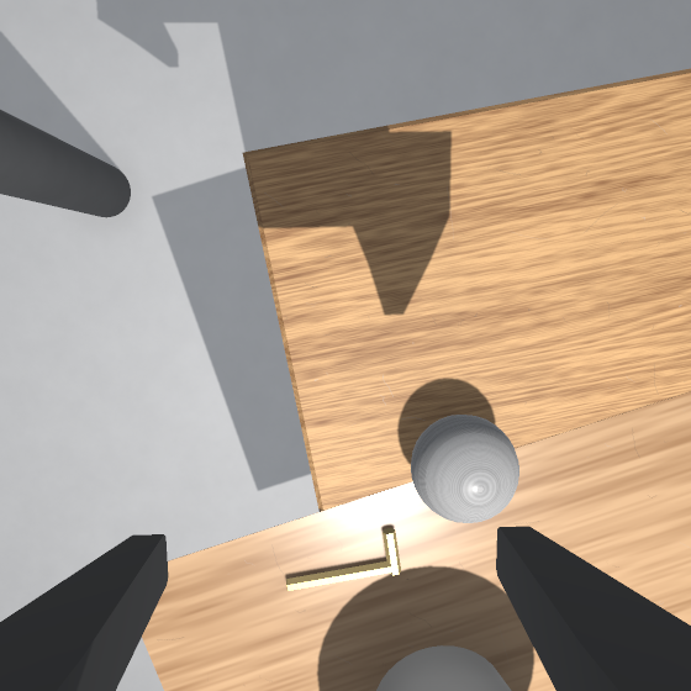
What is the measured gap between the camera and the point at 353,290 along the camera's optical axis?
21.1 cm

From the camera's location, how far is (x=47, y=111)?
0.908 metres

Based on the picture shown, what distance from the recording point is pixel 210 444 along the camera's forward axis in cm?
101.0

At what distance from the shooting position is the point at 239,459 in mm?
1018

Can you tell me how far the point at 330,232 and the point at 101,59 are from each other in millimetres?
911

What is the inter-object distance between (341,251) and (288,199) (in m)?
0.028

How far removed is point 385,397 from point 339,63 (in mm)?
870

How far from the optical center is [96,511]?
1.015 metres

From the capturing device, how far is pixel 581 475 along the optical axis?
9.00 inches

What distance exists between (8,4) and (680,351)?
3.620 ft

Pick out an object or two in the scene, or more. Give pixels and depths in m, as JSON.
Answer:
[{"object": "ball", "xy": [464, 468], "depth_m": 0.184}, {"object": "hex key", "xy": [354, 571], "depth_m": 0.224}]

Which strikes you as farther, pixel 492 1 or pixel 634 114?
pixel 492 1

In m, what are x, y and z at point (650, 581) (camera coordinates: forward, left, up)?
(0.238, -0.135, -0.104)

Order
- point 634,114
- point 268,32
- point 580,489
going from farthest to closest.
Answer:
point 268,32 → point 580,489 → point 634,114

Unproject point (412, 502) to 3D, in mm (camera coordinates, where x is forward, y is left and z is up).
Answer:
(226, -28, -66)

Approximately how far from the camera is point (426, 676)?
0.711ft

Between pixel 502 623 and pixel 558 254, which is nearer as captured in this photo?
pixel 558 254

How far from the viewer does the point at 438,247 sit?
0.211 meters
